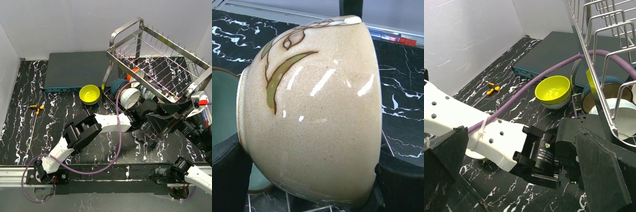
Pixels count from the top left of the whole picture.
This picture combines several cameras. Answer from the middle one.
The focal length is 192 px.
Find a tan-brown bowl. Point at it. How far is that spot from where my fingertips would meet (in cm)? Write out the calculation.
Where the fingertips would meet: pixel (297, 130), depth: about 14.9 cm
Tan-brown bowl: pixel (315, 110), depth: about 7.4 cm
Forward = object depth - fingertip depth = 7.4 - 14.9 = -7.5 cm
Right of the fingertips: about 0.8 cm
Down from the fingertips: about -1.7 cm
Total distance = sqrt(forward^2 + right^2 + down^2) = sqrt((-7.5)^2 + 0.8^2 + (-1.7)^2) = 7.7 cm
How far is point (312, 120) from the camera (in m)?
0.074
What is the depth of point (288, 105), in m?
0.076
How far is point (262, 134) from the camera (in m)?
0.083
